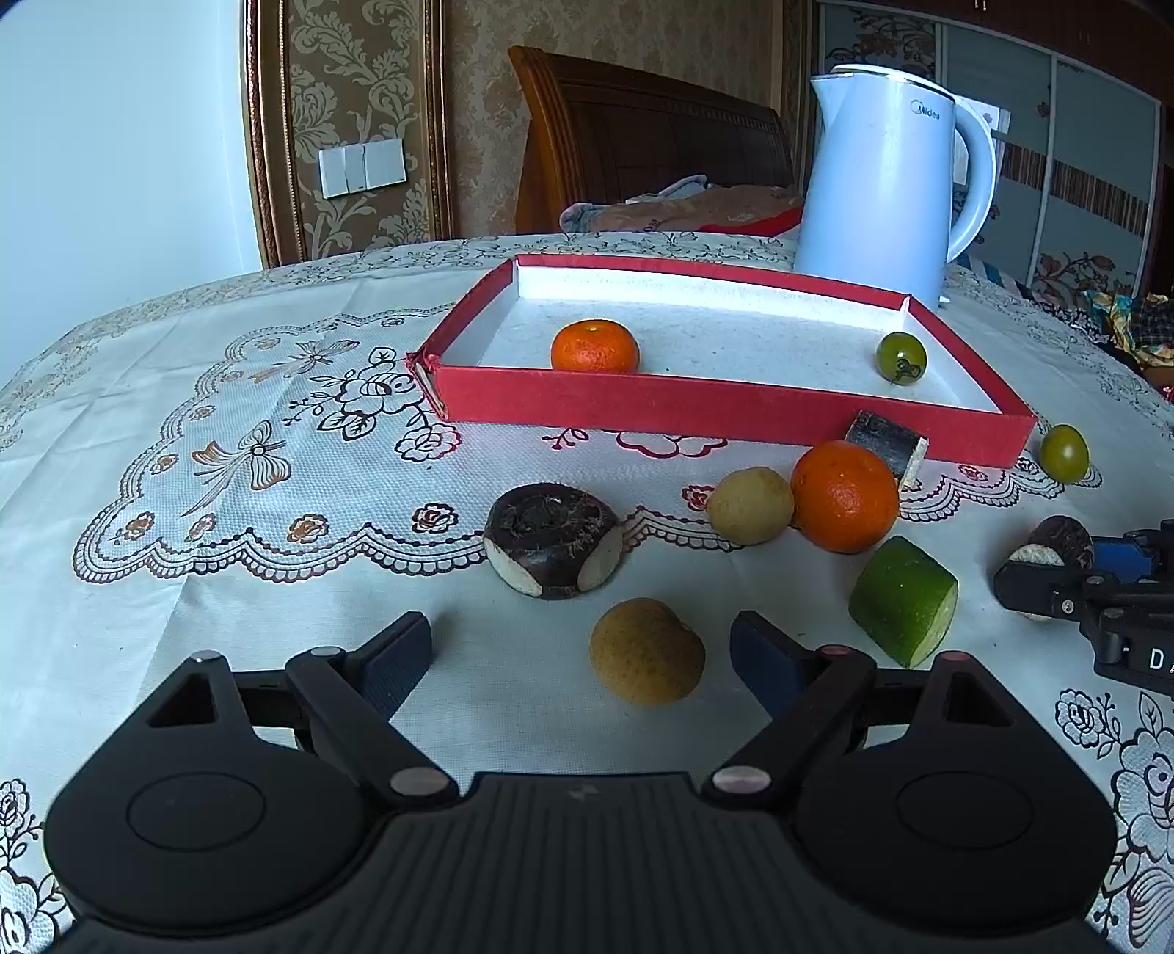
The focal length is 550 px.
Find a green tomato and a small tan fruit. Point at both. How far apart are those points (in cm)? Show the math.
Green tomato: at (902, 359), depth ≈ 28.5 cm
Small tan fruit: at (646, 654), depth ≈ 13.4 cm
Gap across the image ≈ 21.5 cm
Depth gap = 28.5 - 13.4 = 15.1 cm
Straight-line distance = sqrt(gap across the image^2 + depth gap^2) = sqrt(21.5^2 + 15.1^2) = 26.3 cm
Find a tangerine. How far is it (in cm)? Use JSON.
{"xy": [845, 492], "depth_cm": 17.6}
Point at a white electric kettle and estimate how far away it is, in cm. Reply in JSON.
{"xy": [878, 207], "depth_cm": 37.0}
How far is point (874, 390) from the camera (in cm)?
29.4
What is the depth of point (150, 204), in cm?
57.3
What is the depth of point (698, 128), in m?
1.510
